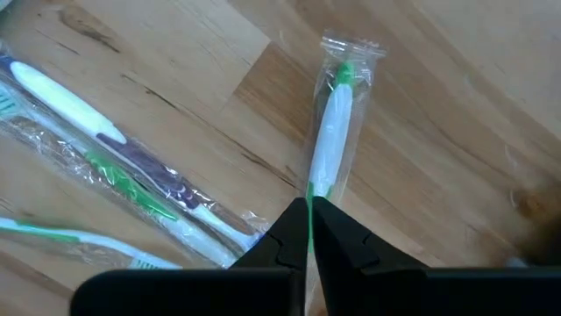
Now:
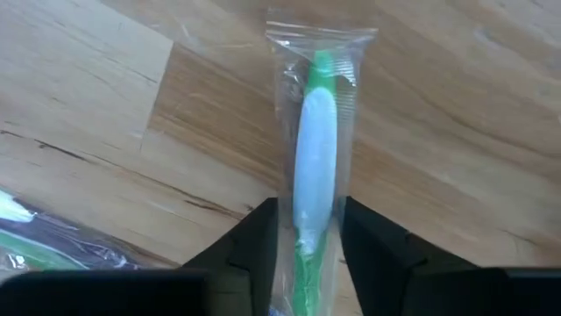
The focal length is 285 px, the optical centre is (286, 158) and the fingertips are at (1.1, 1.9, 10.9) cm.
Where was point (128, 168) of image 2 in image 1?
[206, 120]
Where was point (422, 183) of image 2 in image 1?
[410, 171]
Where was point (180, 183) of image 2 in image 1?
[242, 139]
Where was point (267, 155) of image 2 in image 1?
[307, 129]
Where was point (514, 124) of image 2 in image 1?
[478, 143]
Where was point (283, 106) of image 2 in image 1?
[319, 93]
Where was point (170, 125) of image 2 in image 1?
[250, 97]
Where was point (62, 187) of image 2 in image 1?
[152, 124]
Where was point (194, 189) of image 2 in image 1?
[251, 146]
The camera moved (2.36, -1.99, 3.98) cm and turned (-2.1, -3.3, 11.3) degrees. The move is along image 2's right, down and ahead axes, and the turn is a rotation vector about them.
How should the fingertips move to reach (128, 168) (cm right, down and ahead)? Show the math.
In image 1: (206, 120)
Lens distortion: small
With the camera's turn undone = (206, 120) rotated by (2.1, 3.3, -11.3) degrees = (216, 125)
Shift in x = 216 − 128 = 88 px
Pixels from centre = 216 − 286 = -70 px
Depth = (focal length × move right − pixels from centre × move ahead) ÷ shift = (285 × 2.36 − (-70) × 3.98) ÷ 88 = (672.6 − (-278.6)) ÷ 88 = 951.2 ÷ 88 = 10.8 cm
Right of the camera = (x − centre x) × depth ÷ focal length = (128 − 286) × 10.8 ÷ 285 = -6.0 cm
Down from the camera = (y − centre y) × depth ÷ focal length = (168 − 158) × 10.8 ÷ 285 = 0.4 cm
Offset = (right, down, depth) − fingertips = (-6.0, 0.4, 10.8) − (1.1, 1.9, 10.9) = (-7.1, -1.5, -0.1) cm
Between the fingers? no
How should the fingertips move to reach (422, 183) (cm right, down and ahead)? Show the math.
In image 1: (410, 171)
Lens distortion: small
With the camera's turn undone = (410, 171) rotated by (2.1, 3.3, -11.3) degrees = (429, 134)
Shift in y = 134 − 183 = -49 px
Pixels from centre = 134 − 158 = -24 px
Depth = (focal length × move down − pixels from centre × move ahead) ÷ shift = (285 × (-1.99) − (-24) × 3.98) ÷ (-49) = (-567.15 − (-95.52)) ÷ (-49) = -471.63 ÷ (-49) = 9.6 cm
Right of the camera = (x − centre x) × depth ÷ focal length = (422 − 286) × 9.6 ÷ 285 = 4.6 cm
Down from the camera = (y − centre y) × depth ÷ focal length = (183 − 158) × 9.6 ÷ 285 = 0.8 cm
Offset = (right, down, depth) − fingertips = (4.6, 0.8, 9.6) − (1.1, 1.9, 10.9) = (3.5, -1.1, -1.3) cm
Between the fingers? maybe
